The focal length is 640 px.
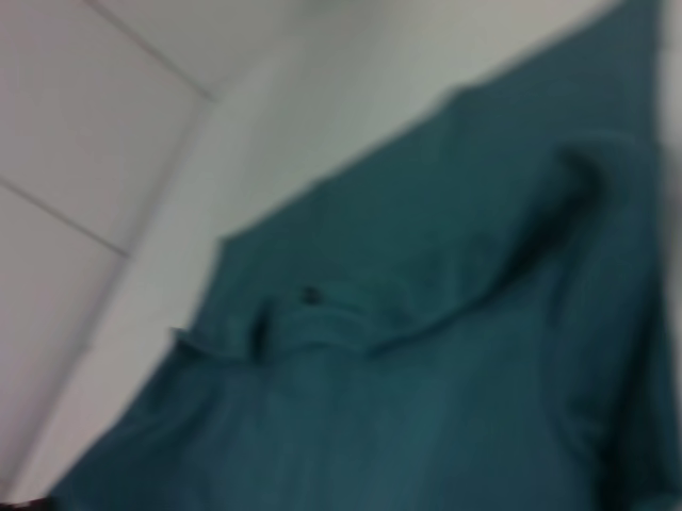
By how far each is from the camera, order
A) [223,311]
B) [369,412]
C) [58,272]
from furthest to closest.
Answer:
[58,272]
[223,311]
[369,412]

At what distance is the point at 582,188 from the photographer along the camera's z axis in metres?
0.383

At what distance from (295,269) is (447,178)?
19.1 centimetres

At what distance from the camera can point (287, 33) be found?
1194 millimetres

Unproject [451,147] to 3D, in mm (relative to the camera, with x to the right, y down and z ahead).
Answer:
(87, -92, 539)

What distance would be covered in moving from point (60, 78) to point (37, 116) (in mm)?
89

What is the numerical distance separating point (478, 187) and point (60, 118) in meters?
0.900

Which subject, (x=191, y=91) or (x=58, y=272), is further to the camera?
(x=191, y=91)

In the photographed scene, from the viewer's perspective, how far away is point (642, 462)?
0.271 metres

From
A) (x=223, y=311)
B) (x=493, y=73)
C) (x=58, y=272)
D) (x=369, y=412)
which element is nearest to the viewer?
(x=369, y=412)

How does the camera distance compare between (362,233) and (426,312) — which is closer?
(426,312)

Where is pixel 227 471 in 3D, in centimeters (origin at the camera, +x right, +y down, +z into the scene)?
(-9.5, 16.8, 51.3)

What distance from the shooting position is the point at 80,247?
109.2 centimetres

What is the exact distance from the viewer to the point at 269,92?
114.1cm

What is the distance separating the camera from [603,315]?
0.325m

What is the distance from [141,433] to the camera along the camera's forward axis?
0.647m

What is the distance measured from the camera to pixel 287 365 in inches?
21.14

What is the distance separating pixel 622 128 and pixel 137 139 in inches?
39.27

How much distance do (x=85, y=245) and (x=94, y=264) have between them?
0.036 metres

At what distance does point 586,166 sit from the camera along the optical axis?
38.5 cm

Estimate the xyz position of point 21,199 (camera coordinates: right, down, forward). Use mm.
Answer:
(-526, -95, 1055)

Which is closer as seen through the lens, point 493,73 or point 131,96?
point 493,73

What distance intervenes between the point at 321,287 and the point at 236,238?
0.271 meters
